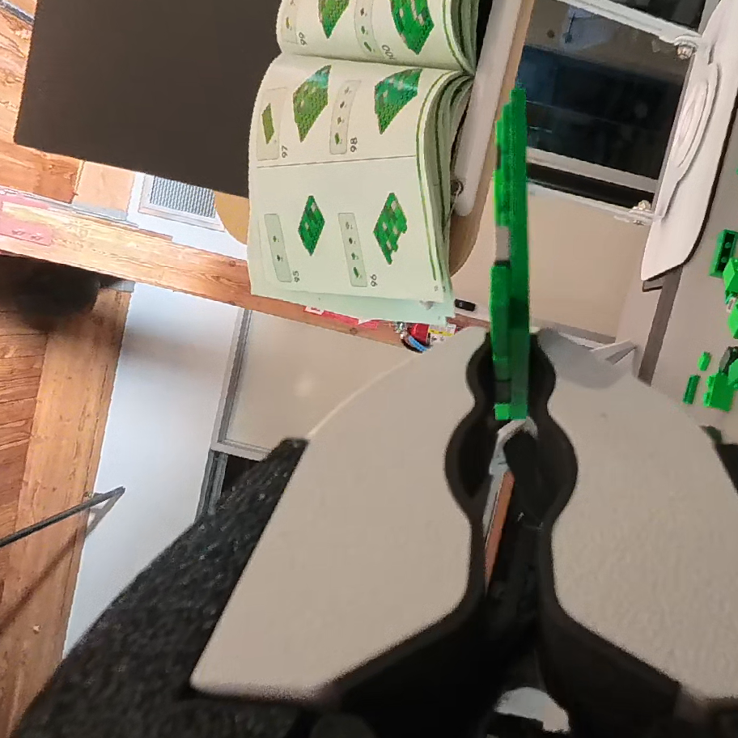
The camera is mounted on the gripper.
(1) Less than 910 centimetres between the lens and pixel (x=177, y=469)? (Y/N)
Solution: Y
(2) Is it pixel (x=353, y=197) or pixel (x=83, y=336) that's closer to the camera?
Solution: pixel (x=353, y=197)
(3) Camera-to-pixel (x=436, y=142) range, in centimeters? A rough figure will do. Number only.
Solution: 44
(4) What's the straight distance from pixel (x=664, y=324) over to pixel (x=603, y=706), in centimeters? A rough figure will do. Number only.
Solution: 41
(5) Now determine: pixel (x=603, y=706) or pixel (x=664, y=324), which is farther from the camera?
Solution: pixel (x=664, y=324)
(6) What is the distance between the camera and pixel (x=29, y=544), in centimeters? A rough figure will do. Number only.
Solution: 440
